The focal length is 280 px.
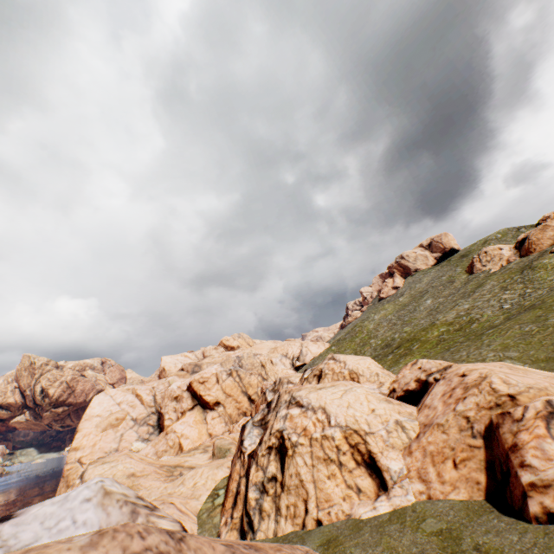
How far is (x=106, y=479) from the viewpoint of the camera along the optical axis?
7.99m

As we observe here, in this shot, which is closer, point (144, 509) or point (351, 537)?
point (144, 509)

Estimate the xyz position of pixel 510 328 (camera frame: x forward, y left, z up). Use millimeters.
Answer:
(27703, -23331, -5151)

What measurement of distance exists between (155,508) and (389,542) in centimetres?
771

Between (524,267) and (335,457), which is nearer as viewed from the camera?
(335,457)

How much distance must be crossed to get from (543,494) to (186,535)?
9428 mm

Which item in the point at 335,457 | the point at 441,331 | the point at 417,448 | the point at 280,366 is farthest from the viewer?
the point at 280,366

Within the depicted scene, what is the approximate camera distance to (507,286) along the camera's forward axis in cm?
4881

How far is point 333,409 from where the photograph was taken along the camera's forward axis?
51.5 ft

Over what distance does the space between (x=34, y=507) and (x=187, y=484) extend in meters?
17.4

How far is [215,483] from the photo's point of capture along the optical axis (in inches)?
811

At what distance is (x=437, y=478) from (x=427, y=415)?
3.59 meters

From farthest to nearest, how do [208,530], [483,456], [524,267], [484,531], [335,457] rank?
[524,267] → [208,530] → [335,457] → [483,456] → [484,531]

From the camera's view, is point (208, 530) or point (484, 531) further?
point (208, 530)

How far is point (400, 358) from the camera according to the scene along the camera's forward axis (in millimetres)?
43406

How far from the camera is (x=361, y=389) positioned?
17.6m

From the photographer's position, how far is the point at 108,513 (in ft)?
23.2

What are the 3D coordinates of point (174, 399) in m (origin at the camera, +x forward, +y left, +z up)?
(64.75, 23.98, -28.63)

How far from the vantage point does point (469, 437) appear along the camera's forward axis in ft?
35.4

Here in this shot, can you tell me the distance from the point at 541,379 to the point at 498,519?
8353mm

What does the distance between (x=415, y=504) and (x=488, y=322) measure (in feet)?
120

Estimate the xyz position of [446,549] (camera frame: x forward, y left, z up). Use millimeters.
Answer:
(8117, -4959, -7978)

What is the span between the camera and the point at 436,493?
10.6 metres
